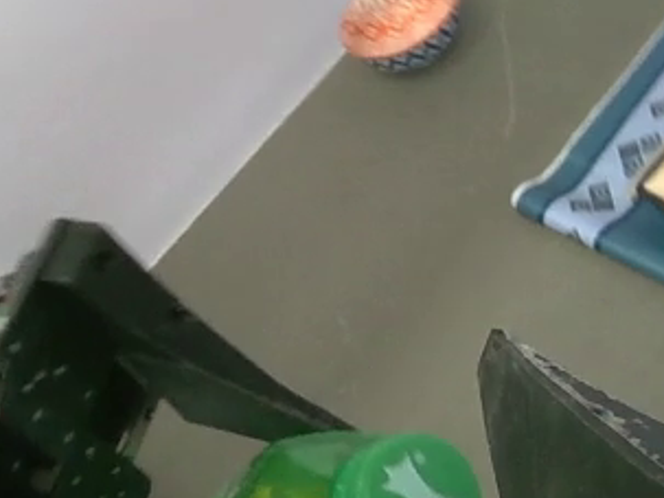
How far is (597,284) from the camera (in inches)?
24.33

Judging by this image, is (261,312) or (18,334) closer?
(18,334)

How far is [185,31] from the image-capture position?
82.8 cm

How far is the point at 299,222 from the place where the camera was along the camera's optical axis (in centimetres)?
79.0

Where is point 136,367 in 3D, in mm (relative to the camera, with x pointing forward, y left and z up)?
(289, 67, -40)

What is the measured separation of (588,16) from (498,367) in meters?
0.69

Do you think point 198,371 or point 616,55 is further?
point 616,55

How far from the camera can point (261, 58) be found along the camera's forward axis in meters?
0.90

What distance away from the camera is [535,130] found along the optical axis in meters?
0.72

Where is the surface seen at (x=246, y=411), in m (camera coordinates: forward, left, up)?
(0.285, 0.029, -0.054)

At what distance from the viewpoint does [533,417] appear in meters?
0.12

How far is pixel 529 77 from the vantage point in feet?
2.47

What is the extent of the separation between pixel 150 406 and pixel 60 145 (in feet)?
1.79

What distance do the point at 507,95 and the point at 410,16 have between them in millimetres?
135

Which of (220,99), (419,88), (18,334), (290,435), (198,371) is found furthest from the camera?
(220,99)

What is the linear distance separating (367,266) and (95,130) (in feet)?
0.98

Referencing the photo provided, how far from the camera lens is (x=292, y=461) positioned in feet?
0.76

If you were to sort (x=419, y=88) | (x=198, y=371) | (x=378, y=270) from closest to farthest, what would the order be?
(x=198, y=371), (x=378, y=270), (x=419, y=88)

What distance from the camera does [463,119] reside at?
762 mm

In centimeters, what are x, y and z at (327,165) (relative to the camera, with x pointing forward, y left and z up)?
(81.4, 0.5, 7.9)

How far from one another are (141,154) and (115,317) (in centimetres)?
62.5

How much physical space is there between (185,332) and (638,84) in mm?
537

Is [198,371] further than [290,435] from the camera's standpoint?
No
